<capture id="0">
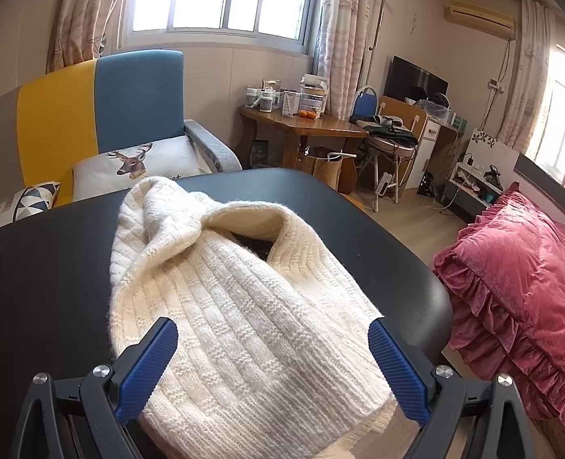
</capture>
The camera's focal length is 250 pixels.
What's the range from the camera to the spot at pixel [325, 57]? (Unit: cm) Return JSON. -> {"result_cm": 123.2}
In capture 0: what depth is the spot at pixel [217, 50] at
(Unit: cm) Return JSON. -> {"result_cm": 106.7}
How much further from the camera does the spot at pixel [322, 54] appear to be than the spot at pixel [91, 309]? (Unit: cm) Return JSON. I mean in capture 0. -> {"result_cm": 102.8}
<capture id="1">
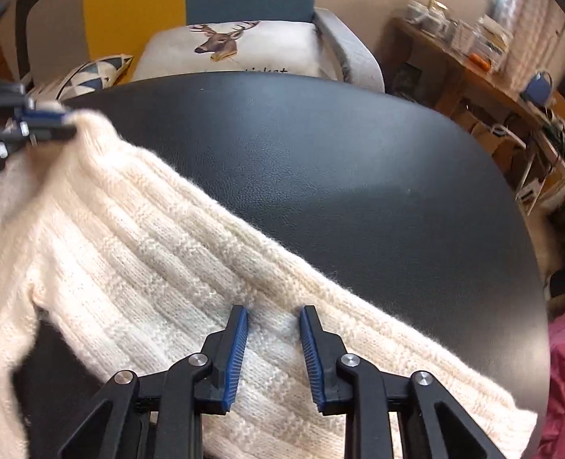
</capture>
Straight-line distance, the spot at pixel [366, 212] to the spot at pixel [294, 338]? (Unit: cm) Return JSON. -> {"result_cm": 7.3}
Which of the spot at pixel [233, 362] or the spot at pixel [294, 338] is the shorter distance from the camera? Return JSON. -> {"result": "spot at pixel [233, 362]"}
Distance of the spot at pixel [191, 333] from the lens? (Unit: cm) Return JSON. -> {"result_cm": 10.1}
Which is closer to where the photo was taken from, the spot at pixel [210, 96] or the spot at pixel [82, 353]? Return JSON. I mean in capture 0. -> {"result": "spot at pixel [82, 353]"}
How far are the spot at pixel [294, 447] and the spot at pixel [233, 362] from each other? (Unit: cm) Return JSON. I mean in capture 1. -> {"result_cm": 5.5}
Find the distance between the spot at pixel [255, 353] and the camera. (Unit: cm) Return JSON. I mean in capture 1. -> {"result_cm": 10.0}
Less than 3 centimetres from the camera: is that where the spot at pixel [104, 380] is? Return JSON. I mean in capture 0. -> {"result": false}
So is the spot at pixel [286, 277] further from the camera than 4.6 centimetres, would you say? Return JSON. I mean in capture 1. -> {"result": true}
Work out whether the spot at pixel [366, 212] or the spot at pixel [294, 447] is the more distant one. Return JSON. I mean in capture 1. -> {"result": "spot at pixel [366, 212]"}
